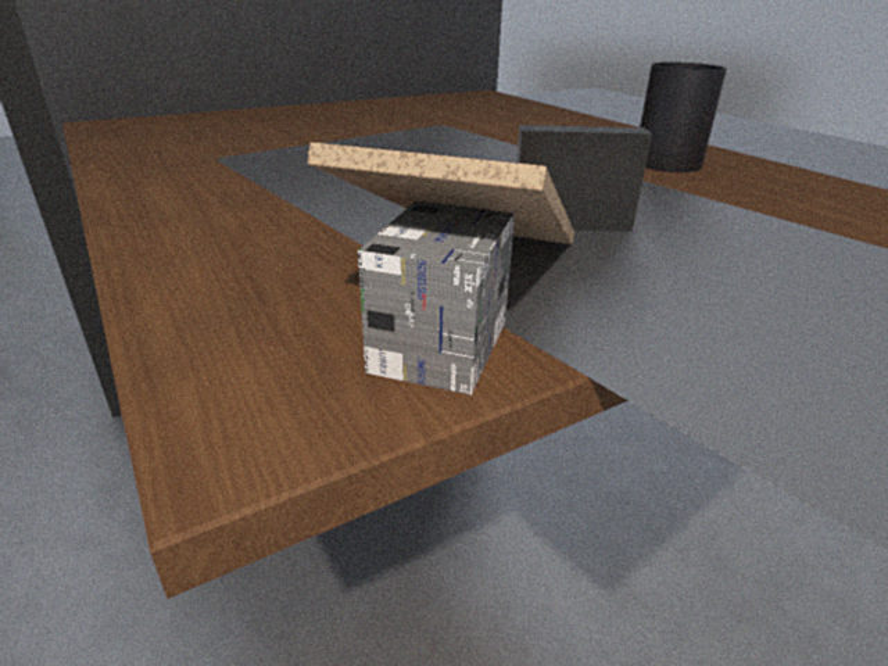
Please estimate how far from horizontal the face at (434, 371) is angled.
approximately 90 deg
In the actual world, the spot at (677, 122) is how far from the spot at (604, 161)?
approximately 214 millimeters
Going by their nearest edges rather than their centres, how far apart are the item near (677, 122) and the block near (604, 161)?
approximately 180 millimeters
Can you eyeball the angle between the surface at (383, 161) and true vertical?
approximately 26 deg
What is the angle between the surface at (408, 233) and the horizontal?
approximately 0 deg
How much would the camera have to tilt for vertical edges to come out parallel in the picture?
approximately 31 deg
